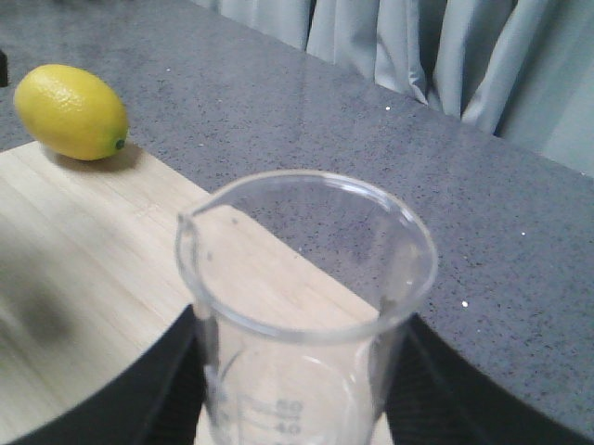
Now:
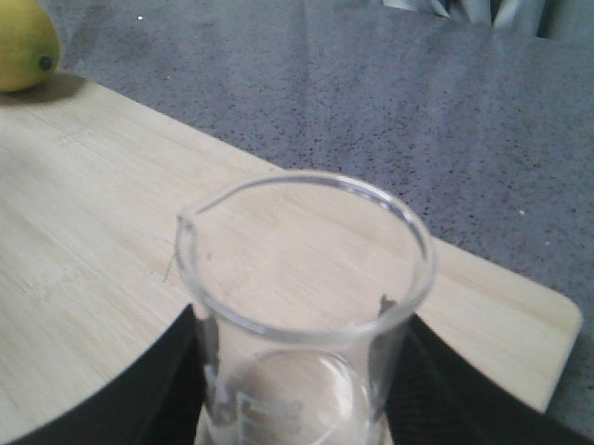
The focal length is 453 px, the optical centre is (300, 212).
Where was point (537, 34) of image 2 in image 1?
[494, 134]
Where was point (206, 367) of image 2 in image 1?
on the gripper
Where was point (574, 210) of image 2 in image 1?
[499, 306]
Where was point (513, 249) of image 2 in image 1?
[456, 333]
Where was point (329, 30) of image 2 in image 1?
[330, 105]
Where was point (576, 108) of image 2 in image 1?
[513, 213]
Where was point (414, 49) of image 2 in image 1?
[398, 137]
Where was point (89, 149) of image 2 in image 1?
[159, 225]
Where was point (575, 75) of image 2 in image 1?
[517, 180]
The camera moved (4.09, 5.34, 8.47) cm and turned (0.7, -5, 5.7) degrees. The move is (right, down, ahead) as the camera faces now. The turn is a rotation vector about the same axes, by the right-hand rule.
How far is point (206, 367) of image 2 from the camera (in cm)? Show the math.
Same point in image 1: it moves with the camera, so can't triangulate
Depth by eye: about 10.3 cm
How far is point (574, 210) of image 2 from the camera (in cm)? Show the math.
Same point in image 1: (499, 306)
Lens distortion: small
Without the rotation = (499, 306) rotated by (-0.7, 5, -5.7) degrees = (558, 293)
Disparity in y = 293 - 210 = 83 px
Pixels from centre = 293 - 212 = 81 px
Depth = (focal length * move down - pixels from centre * move ahead) / disparity = (453 * 5.34 - 81 * 8.47) / 83 = (2419.02 - 686.07) / 83 = 1732.95 / 83 = 20.9 cm
